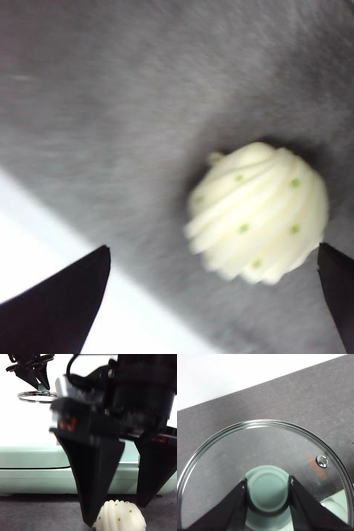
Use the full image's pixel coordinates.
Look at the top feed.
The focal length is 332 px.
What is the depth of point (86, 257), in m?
0.111
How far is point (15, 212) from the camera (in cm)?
15.8
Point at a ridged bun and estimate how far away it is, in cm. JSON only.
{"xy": [259, 212], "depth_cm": 12.1}
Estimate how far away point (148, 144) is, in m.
0.148
